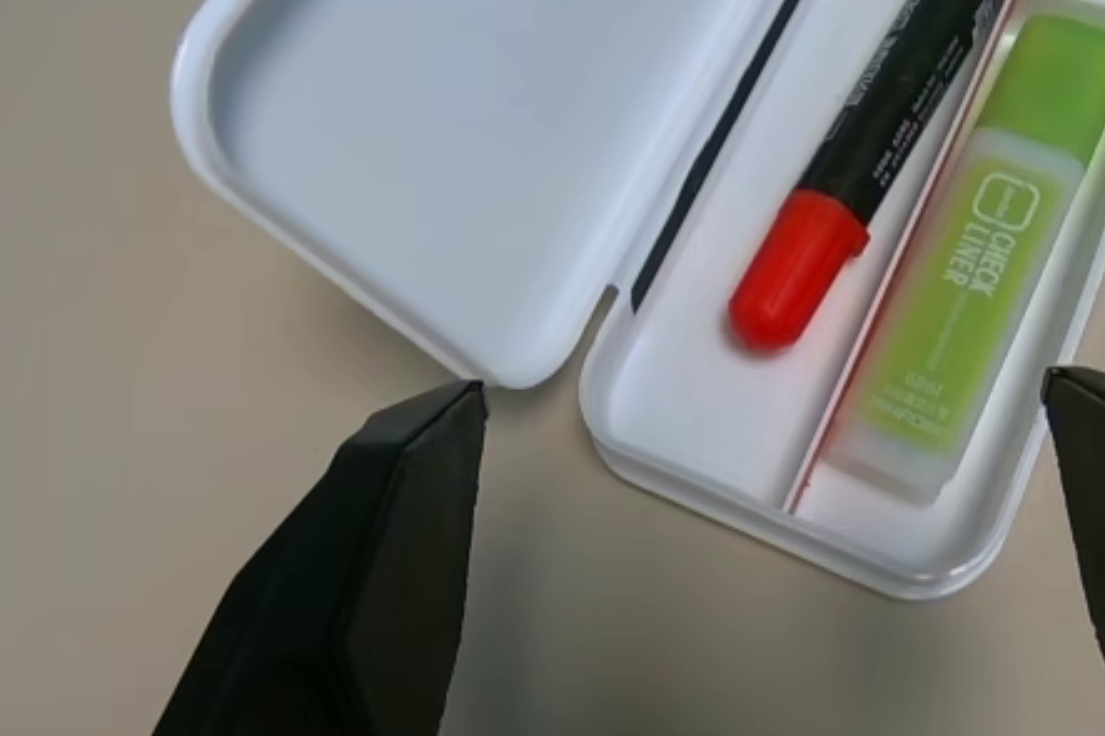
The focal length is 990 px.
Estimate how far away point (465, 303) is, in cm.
17.7
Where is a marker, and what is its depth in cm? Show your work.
Location: (951, 8)
Edge pixels: (846, 99), (916, 142)
Apparent size = √((916 − 846)² + (142 − 99)²) = 82 px
True size ≈ 1.8 cm
Distance from the camera = focal length × true size / apparent size = 990 × 1.8 / 82 = 21.7 cm
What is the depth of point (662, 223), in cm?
20.7
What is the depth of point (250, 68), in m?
0.140
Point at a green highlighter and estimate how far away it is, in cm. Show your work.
Location: (984, 243)
Edge pixels: (923, 227), (1040, 278)
Apparent size = √((1040 − 923)² + (278 − 227)²) = 128 px
True size ≈ 2.5 cm
Distance from the camera = focal length × true size / apparent size = 990 × 2.5 / 128 = 19.3 cm
